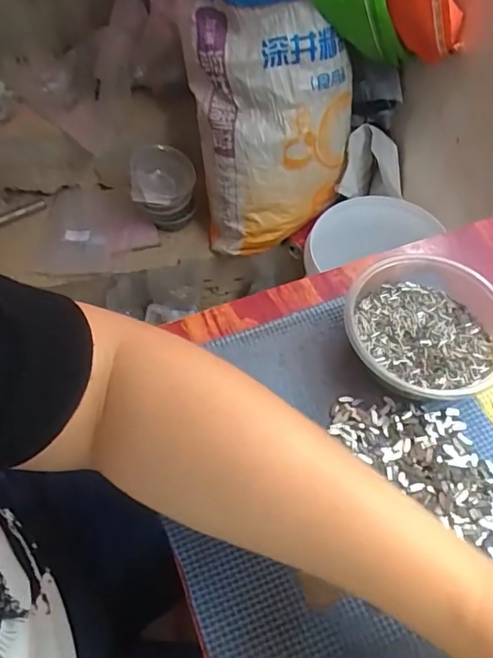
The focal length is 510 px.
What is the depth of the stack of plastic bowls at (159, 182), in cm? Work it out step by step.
Opposite edges: (164, 145), (164, 230)
Real span ≈ 18.0 cm
Span in the image = 230 - 145 = 85 px
Distance = focal length × real span / span in the image = 510 × 18.0 / 85 = 108.0 cm
